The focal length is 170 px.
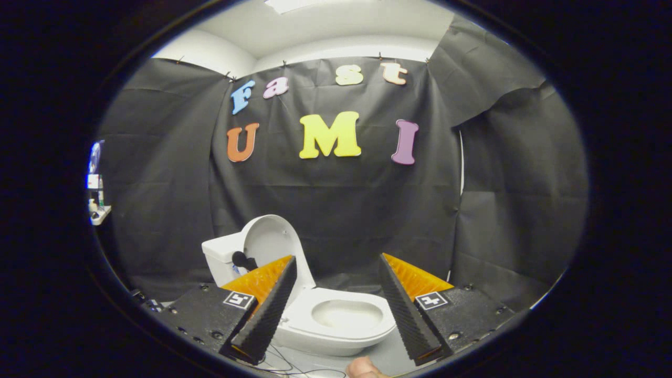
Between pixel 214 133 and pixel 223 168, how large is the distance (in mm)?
381

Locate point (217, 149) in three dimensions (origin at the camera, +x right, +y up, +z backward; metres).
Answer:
(-0.997, 0.387, -1.048)

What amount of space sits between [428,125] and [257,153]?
1.172 metres

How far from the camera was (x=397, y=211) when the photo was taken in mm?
1005

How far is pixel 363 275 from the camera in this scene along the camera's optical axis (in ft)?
3.500

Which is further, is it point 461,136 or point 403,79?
point 403,79

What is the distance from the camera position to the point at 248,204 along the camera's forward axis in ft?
3.672

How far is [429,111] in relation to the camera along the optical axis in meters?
0.872

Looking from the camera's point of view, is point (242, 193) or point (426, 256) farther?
point (242, 193)

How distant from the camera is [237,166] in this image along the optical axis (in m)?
1.096

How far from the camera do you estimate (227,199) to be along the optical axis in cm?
112.7

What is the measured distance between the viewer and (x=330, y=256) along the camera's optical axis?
42.78 inches

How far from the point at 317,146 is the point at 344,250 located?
31.37 inches

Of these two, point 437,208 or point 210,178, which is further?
point 210,178

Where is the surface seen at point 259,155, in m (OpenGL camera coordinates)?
(-0.576, 0.288, -1.070)

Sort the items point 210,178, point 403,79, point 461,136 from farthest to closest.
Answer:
point 210,178 → point 403,79 → point 461,136

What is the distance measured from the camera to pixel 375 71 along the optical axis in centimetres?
91.6

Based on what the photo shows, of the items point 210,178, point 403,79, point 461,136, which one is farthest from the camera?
point 210,178

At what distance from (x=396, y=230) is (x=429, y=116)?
87.4 cm

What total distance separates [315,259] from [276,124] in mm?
1125

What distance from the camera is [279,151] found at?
1047mm

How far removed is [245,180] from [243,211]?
264 mm

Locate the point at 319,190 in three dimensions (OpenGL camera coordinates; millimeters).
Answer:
(-130, 7, -1049)
